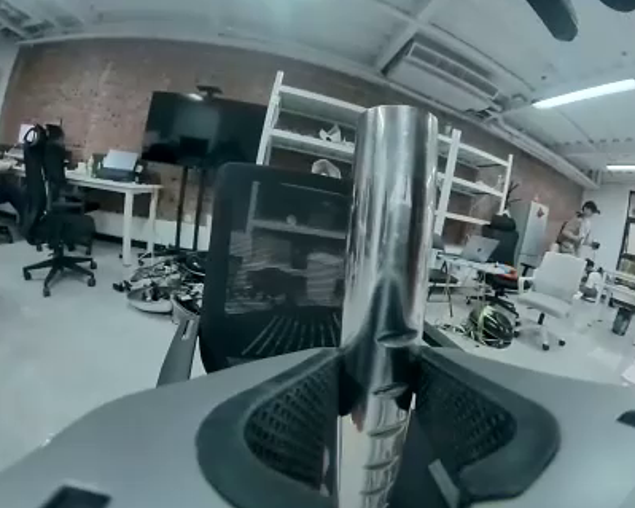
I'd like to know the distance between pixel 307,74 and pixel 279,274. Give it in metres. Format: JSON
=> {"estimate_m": 3.13}
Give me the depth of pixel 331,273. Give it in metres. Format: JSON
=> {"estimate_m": 0.60}
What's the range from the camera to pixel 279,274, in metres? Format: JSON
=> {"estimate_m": 0.56}
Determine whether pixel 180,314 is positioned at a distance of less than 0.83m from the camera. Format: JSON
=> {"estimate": false}
